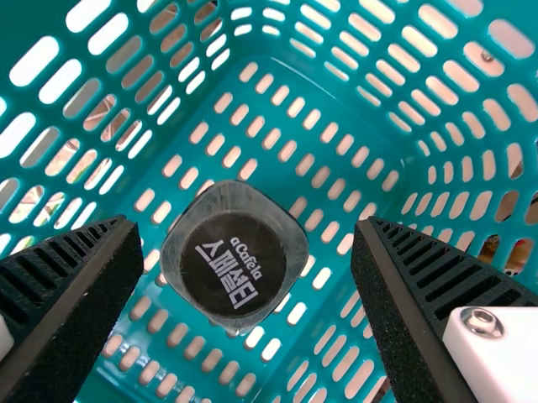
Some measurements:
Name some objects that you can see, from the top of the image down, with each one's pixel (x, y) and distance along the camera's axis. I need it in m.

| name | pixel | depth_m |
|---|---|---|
| teal plastic basket | [423, 116] | 0.250 |
| clear jar with black lid | [234, 253] | 0.118 |

